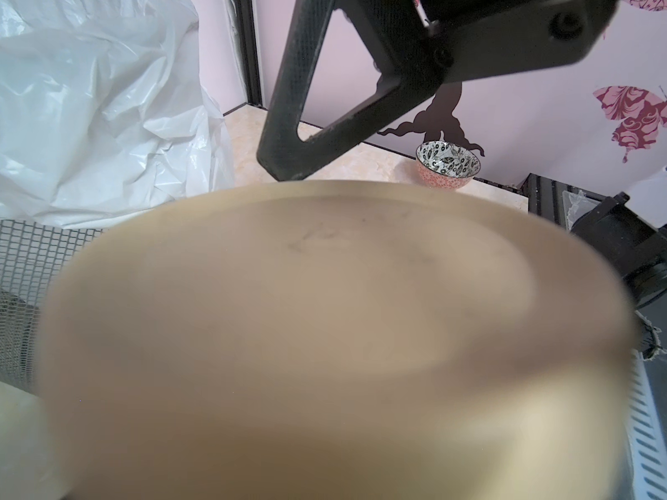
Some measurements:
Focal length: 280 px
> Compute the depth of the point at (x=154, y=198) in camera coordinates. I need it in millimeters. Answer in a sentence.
From the viewpoint of this photo, the point at (x=154, y=198) is 145 mm away.
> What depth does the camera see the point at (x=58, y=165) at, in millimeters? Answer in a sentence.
Seen from the camera, the point at (x=58, y=165) lies at a depth of 103 mm.
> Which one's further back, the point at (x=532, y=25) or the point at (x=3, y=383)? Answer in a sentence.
Of the pair the point at (x=532, y=25) and the point at (x=3, y=383), the one farther out is the point at (x=3, y=383).
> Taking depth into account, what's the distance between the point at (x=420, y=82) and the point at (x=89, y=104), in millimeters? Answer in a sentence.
The distance of the point at (x=420, y=82) from the point at (x=89, y=104) is about 130 mm.
